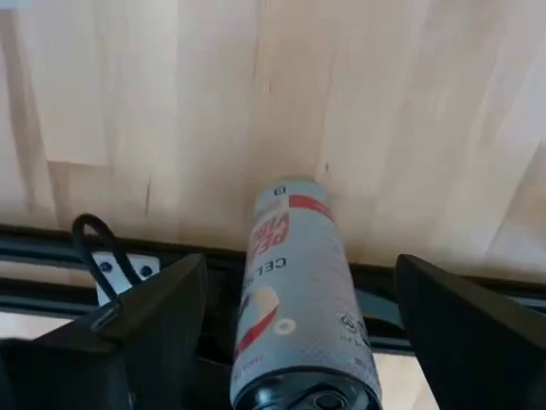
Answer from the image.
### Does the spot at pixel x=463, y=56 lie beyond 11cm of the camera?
yes

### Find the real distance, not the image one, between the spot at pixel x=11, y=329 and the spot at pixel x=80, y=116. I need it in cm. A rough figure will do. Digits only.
21

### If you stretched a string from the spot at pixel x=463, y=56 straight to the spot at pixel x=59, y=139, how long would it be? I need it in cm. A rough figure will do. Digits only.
26

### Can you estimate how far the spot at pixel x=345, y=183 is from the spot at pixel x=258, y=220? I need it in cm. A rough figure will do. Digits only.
7

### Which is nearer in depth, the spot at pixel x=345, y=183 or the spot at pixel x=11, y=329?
spot at pixel x=345, y=183

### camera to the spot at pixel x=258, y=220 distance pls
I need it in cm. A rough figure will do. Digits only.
23

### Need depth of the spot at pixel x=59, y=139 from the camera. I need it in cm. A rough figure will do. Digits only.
24

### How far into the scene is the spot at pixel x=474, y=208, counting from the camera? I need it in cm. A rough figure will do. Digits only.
27

